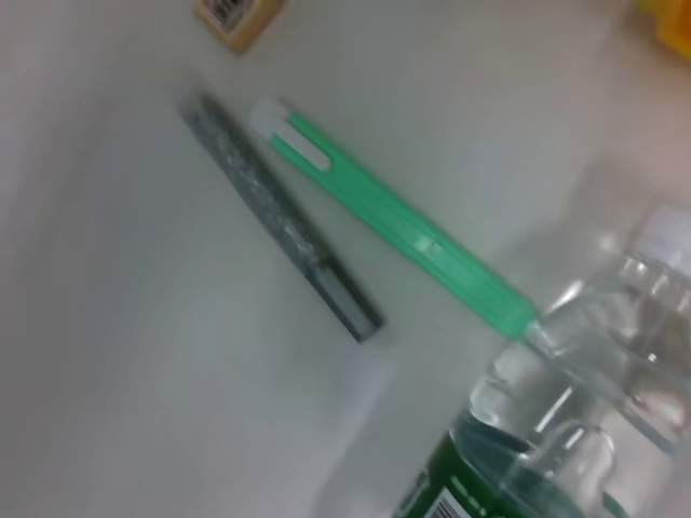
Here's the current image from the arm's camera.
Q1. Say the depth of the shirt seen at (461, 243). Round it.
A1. I can't tell, because I don't see any shirt.

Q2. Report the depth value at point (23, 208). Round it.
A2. Around 28 centimetres

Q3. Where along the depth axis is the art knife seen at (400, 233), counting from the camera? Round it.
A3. Around 23 centimetres

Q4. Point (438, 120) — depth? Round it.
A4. Around 23 centimetres

